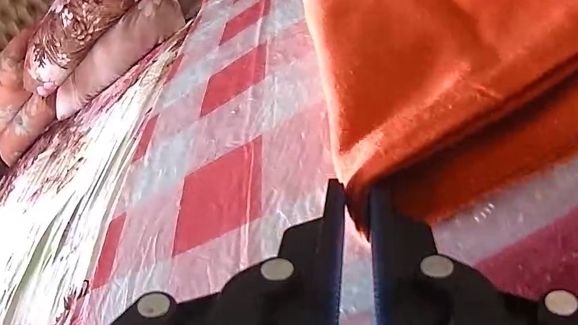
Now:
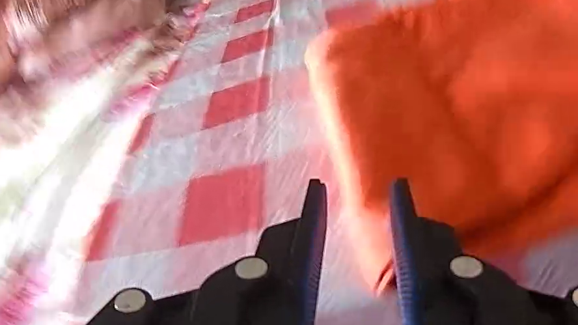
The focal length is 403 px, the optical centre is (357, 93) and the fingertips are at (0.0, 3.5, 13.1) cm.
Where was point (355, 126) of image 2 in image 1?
[340, 50]
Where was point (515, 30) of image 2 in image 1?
out of view
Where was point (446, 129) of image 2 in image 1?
[445, 30]
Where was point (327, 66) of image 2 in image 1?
out of view
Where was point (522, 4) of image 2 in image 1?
out of view
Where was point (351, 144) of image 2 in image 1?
[334, 69]
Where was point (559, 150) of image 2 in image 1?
out of view
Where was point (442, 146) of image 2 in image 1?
[439, 48]
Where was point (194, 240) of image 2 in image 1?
[189, 245]
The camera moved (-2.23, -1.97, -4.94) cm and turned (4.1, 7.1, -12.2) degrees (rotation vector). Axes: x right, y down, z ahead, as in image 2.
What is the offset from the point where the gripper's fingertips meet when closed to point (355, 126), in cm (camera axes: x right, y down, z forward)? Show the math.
Same point in image 1: (340, 50)
Lens distortion: small
Corrected for the turn = (340, 50) rotated by (-4.1, -7.1, 12.2) degrees = (297, 71)
Parallax in x = 297 − 355 = -58 px
Pixels from centre = 297 − 357 = -60 px
Depth = (focal length × move right − pixels from centre × move ahead) ÷ parallax = (403 × (-2.23) − (-60) × (-4.94)) ÷ (-58) = (-898.69 − 296.4) ÷ (-58) = -1195.09 ÷ (-58) = 20.6 cm
Right of the camera = (x − centre x) × depth ÷ focal length = (355 − 357) × 20.6 ÷ 403 = -0.1 cm
Down from the camera = (y − centre y) × depth ÷ focal length = (126 − 93) × 20.6 ÷ 403 = 1.7 cm
From the fingertips = (right, down, depth) − fingertips = (-0.1, 1.7, 20.6) − (0.0, 3.5, 13.1) = (-0.1, -1.8, 7.5) cm
If I closed now, would that point be between the fingertips? no
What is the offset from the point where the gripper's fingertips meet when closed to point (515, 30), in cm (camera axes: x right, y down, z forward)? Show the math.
Same point in image 1: out of view, so can't triangulate
Estimated depth ≈ 27.0 cm
Right of the camera ≈ 11.3 cm
Down from the camera ≈ -4.5 cm
From the fingertips = (right, down, depth) − fingertips = (11.3, -4.5, 27.0) − (0.0, 3.5, 13.1) = (11.3, -8.0, 13.9) cm
If I closed now, would that point be between the fingertips? no
